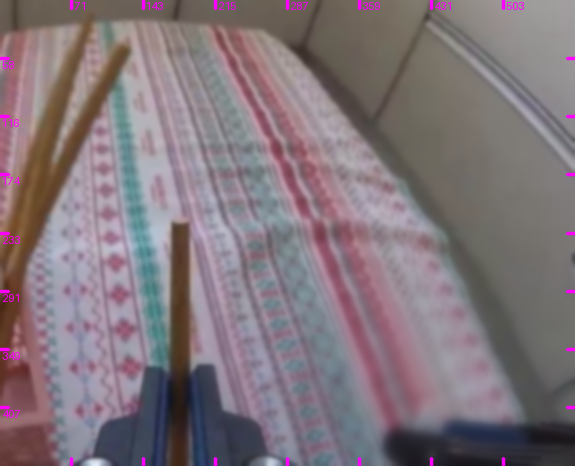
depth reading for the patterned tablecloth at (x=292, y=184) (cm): 48
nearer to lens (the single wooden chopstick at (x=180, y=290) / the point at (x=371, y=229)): single wooden chopstick at (x=180, y=290)
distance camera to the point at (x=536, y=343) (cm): 77
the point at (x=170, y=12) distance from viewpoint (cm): 106
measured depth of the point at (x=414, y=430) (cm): 23
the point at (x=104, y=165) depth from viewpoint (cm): 41
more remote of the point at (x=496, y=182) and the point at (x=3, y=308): point at (x=496, y=182)
